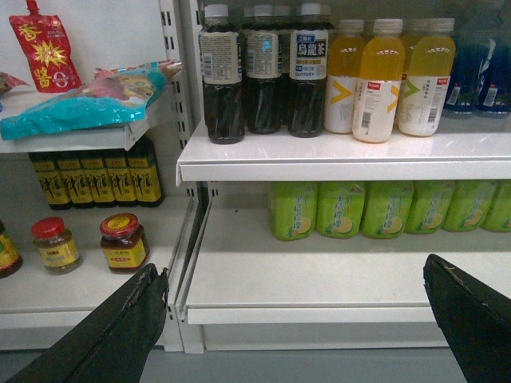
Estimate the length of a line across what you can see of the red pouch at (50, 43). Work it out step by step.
True size ≈ 9.6 cm
Endpoints: (25, 54), (68, 37)
Size in pixels = √((68 - 25)² + (54 - 37)²) = 46 px
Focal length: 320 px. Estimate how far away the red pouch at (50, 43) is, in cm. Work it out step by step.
Depth = focal length · true size / size in pixels = 320 · 9.6 / 46 = 66.8 cm
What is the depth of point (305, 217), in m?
0.712
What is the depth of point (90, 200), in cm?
86.9
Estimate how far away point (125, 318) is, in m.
0.078
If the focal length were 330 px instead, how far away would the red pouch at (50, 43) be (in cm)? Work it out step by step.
Depth = focal length · true size / size in pixels = 330 · 9.6 / 46 = 68.9 cm
